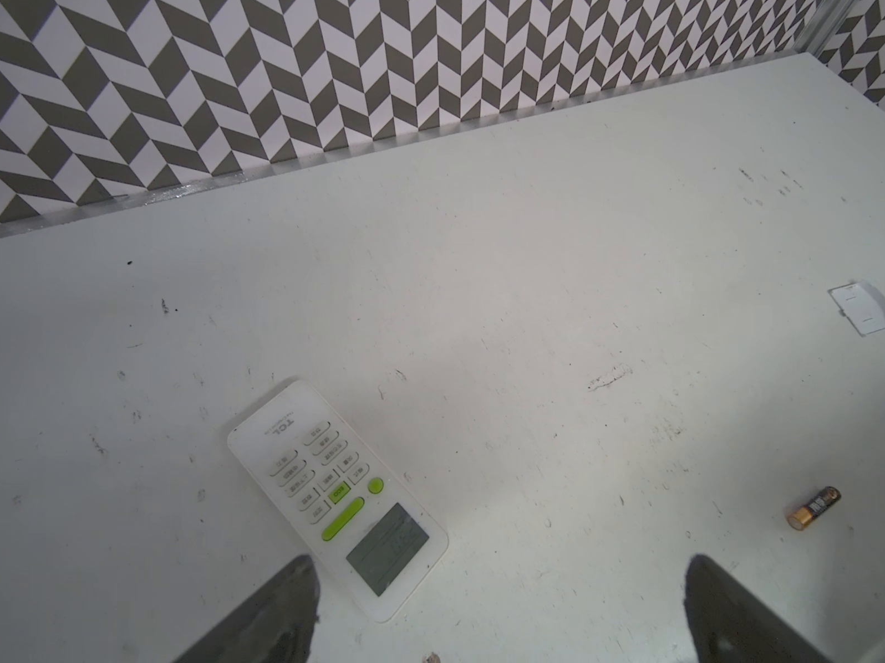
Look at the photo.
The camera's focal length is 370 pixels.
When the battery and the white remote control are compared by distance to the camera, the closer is the white remote control.
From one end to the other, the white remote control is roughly 13.8 centimetres.
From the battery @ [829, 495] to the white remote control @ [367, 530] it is 31.0 centimetres.
